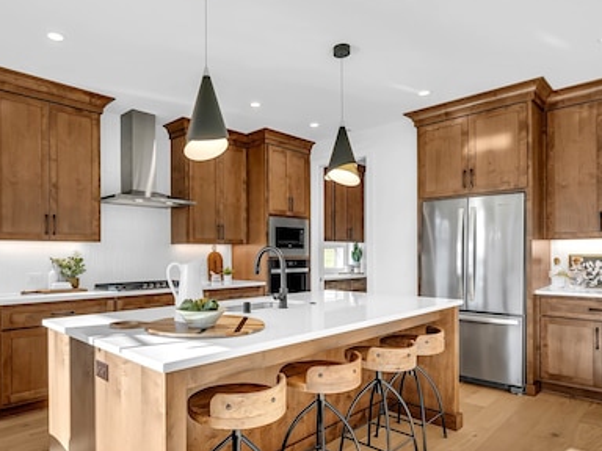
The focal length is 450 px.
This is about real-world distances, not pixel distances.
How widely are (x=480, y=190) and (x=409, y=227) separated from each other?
0.92 m

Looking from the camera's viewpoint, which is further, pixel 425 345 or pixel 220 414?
pixel 425 345

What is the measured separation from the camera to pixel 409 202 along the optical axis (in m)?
5.12

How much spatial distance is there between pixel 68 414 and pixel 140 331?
58cm

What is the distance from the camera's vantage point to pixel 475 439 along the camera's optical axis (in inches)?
118

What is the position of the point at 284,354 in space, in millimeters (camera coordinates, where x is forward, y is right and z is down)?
(1961, -80, 577)

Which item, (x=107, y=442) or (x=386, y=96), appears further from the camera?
(x=386, y=96)

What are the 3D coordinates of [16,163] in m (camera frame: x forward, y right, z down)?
(3.44, -2.30, -0.50)

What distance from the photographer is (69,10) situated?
262 cm

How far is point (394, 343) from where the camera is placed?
2.81m

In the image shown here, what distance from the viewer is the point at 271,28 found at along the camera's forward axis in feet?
9.81

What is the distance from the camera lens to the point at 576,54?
3.63 m

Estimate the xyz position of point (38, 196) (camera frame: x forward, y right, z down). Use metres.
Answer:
(3.55, -2.19, -0.24)

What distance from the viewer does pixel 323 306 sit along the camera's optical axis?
2.79 meters

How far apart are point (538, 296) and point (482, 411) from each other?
3.88 ft

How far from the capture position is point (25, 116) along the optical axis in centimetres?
351

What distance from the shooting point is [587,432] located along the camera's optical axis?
3.18 m

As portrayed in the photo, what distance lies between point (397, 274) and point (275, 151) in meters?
2.03

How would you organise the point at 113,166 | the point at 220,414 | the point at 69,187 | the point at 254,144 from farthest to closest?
the point at 254,144 > the point at 113,166 > the point at 69,187 > the point at 220,414

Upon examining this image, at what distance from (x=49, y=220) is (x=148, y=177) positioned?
1.10 metres

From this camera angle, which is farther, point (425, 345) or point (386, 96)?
point (386, 96)

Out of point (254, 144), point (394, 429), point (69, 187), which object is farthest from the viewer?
point (254, 144)

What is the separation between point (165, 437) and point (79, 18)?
2.54m
